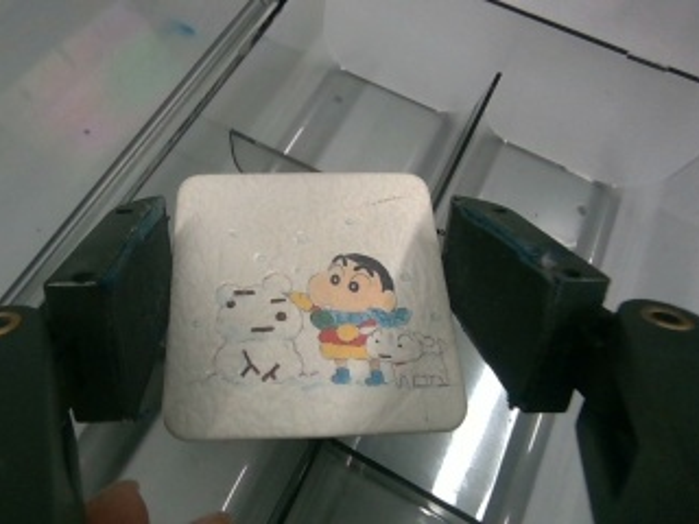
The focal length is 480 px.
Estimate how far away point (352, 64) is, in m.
0.176
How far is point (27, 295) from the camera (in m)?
0.138
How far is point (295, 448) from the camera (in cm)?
12.4
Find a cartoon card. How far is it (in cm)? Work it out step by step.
Position in the image: (313, 352)
Opposite edges: (170, 308), (446, 301)
Size in the image = sqrt((446 - 170)^2 + (308 - 301)^2) = 276 px
Real size ≈ 5.2 cm
Depth = focal length * real size / size in the image = 480 * 5.2 / 276 = 9.0 cm
